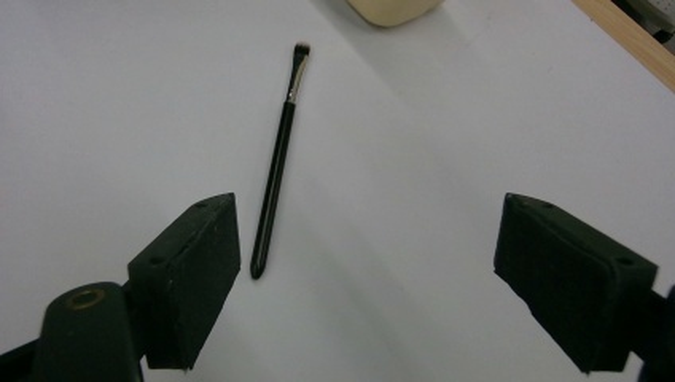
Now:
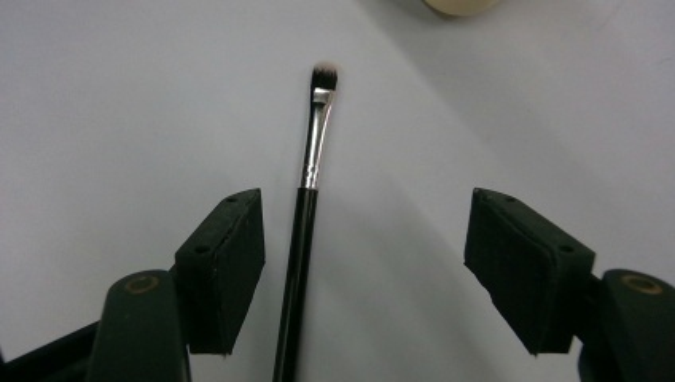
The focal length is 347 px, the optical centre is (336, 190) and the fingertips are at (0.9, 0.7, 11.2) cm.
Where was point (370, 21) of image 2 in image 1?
[330, 25]
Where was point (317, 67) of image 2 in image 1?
[297, 44]
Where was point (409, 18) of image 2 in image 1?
[353, 26]
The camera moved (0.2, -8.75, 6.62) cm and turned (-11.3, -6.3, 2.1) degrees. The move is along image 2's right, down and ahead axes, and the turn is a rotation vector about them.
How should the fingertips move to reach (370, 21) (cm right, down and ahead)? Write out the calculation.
Match in image 1: (330, 25)
Lens distortion: small
Corrected for the turn = (330, 25) rotated by (11.3, 6.3, -2.1) degrees = (362, -70)
Shift in y = -70 - 21 = -91 px
Pixels from centre = -70 - 190 = -260 px
Depth = (focal length * move down - pixels from centre * move ahead) / shift = (347 * (-8.75) - (-260) * 6.62) / (-91) = (-3036.25 - (-1721.2)) / (-91) = -1315.05 / (-91) = 14.5 cm
Right of the camera = (x - centre x) * depth / focal length = (370 - 336) * 14.5 / 347 = 1.4 cm
Down from the camera = (y - centre y) * depth / focal length = (21 - 190) * 14.5 / 347 = -7.1 cm
Offset = (right, down, depth) - fingertips = (1.4, -7.1, 14.5) - (0.9, 0.7, 11.2) = (0.5, -7.8, 3.3) cm
Between the fingers? no
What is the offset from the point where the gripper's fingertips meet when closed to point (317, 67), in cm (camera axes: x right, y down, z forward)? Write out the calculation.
Match in image 1: (297, 44)
Lens distortion: small
Corrected for the turn = (297, 44) rotated by (11.3, 6.3, -2.1) degrees = (326, -43)
Shift in y = -43 - 67 = -110 px
Pixels from centre = -43 - 190 = -233 px
Depth = (focal length * move down - pixels from centre * move ahead) / shift = (347 * (-8.75) - (-233) * 6.62) / (-110) = (-3036.25 - (-1542.46)) / (-110) = -1493.79 / (-110) = 13.6 cm
Right of the camera = (x - centre x) * depth / focal length = (317 - 336) * 13.6 / 347 = -0.7 cm
Down from the camera = (y - centre y) * depth / focal length = (67 - 190) * 13.6 / 347 = -4.8 cm
Offset = (right, down, depth) - fingertips = (-0.7, -4.8, 13.6) - (0.9, 0.7, 11.2) = (-1.6, -5.5, 2.4) cm
Between the fingers? no
